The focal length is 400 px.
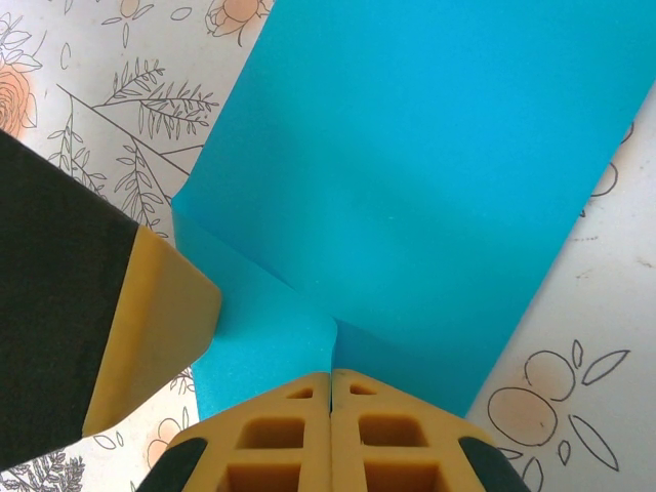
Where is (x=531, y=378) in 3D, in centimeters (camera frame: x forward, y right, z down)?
(8.2, 4.1, 2.7)

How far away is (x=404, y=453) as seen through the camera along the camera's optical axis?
6.0 centimetres

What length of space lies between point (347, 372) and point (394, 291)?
0.021m

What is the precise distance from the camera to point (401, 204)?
0.095 metres

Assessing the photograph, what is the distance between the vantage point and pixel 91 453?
0.123m

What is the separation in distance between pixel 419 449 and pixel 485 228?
4.8 cm

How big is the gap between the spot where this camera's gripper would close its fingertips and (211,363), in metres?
0.035

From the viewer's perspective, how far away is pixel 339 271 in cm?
9.9

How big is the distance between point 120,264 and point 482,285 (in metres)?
0.071

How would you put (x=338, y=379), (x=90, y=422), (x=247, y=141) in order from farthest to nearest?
(x=247, y=141) > (x=338, y=379) > (x=90, y=422)

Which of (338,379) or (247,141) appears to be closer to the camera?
(338,379)

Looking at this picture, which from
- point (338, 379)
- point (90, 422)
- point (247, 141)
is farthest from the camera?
point (247, 141)

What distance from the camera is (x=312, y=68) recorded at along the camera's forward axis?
109 millimetres

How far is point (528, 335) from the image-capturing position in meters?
0.083

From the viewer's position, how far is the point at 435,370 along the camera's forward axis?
0.088 m

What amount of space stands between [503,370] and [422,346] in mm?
17

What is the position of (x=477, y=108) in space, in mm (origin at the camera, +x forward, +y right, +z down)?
(91, 34, -31)

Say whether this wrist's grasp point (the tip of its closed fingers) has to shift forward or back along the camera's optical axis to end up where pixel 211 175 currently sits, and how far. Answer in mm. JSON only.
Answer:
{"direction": "forward", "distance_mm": 24}

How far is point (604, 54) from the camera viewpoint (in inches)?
3.27

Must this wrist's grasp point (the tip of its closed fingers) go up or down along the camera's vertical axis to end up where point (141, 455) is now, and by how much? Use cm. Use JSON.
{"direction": "down", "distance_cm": 2.7}

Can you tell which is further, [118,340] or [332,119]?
[332,119]

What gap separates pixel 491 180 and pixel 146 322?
0.247 feet

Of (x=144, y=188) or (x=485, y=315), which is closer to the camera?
(x=485, y=315)

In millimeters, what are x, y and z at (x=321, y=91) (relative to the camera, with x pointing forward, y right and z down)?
(107, -2, -41)

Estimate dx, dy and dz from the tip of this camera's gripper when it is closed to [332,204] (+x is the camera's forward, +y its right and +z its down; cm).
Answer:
(0.8, 0.0, -4.4)

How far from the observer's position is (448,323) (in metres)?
0.088

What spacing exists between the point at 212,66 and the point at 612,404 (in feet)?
0.438
